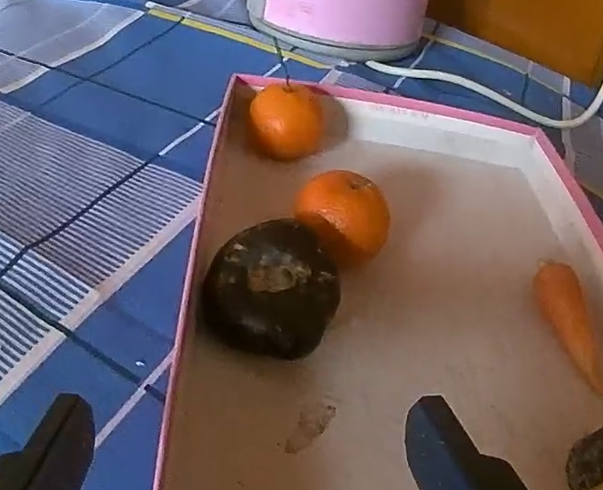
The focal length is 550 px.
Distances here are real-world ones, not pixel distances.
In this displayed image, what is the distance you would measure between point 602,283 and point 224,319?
17.7 cm

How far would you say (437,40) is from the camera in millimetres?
467

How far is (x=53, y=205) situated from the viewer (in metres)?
0.233

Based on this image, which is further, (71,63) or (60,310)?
(71,63)

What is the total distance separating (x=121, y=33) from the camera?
1.253 feet

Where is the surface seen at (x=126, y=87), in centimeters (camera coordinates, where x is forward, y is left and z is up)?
(32.4, 11.0, 10.1)

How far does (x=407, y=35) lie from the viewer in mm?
399

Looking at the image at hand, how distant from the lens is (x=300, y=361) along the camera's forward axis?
19.1 cm

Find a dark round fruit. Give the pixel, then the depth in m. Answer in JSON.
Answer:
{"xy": [271, 288], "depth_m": 0.181}

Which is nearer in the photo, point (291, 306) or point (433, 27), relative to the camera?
point (291, 306)

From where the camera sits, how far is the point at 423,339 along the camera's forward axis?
0.687 feet

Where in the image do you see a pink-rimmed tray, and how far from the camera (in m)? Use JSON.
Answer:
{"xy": [489, 274], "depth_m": 0.244}

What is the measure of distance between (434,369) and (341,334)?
0.126ft

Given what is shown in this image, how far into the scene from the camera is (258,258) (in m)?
0.186

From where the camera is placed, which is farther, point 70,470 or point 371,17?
point 371,17

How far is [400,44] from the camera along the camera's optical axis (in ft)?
1.305

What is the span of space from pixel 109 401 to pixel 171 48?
283 millimetres

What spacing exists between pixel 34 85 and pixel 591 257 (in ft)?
1.128

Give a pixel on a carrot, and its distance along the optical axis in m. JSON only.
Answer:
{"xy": [569, 319], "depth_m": 0.214}

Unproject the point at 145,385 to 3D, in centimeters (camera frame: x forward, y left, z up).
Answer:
(17.3, 5.2, -4.7)
